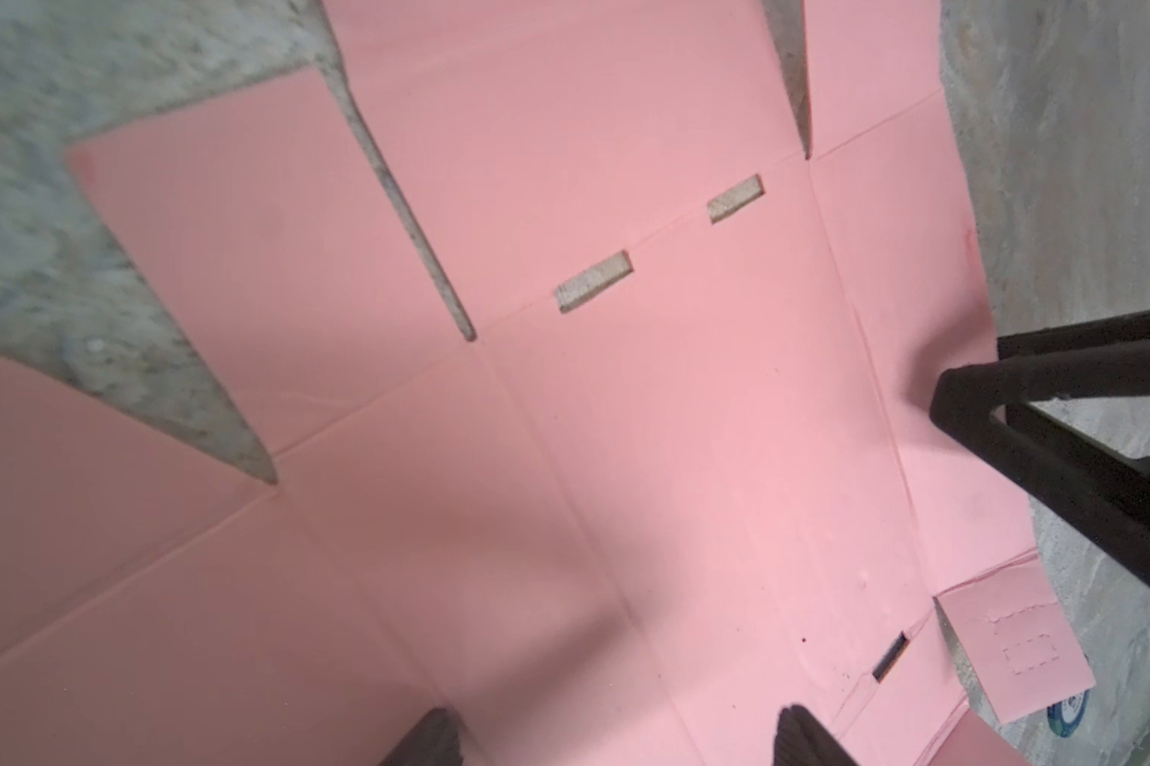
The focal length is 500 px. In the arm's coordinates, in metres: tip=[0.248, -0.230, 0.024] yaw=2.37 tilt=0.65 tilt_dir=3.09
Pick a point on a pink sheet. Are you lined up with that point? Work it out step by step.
Pink sheet: pixel (567, 98)
Spot straight below the gripper: (568, 690)
Error right in the picture ≈ -0.001 m
Error up in the picture ≈ 0.115 m
Picture right, in the arm's axes = (cos(yaw), sin(yaw)) = (cos(2.37), sin(2.37)) = (-0.717, 0.697)
Picture up, in the arm's axes = (-sin(yaw), cos(yaw)) = (-0.697, -0.717)
Move = error right * picture right + error up * picture up = -0.001 * (-0.717, 0.697) + 0.115 * (-0.697, -0.717) = (-0.079, -0.083) m
Goal = tip + move = (0.248, -0.230) + (-0.079, -0.083) = (0.169, -0.313) m
Distance to move = sqrt((-0.079)^2 + (-0.083)^2) = 0.115 m
Lined up (within 0.02 m)? 0.115 >= 0.02, so no
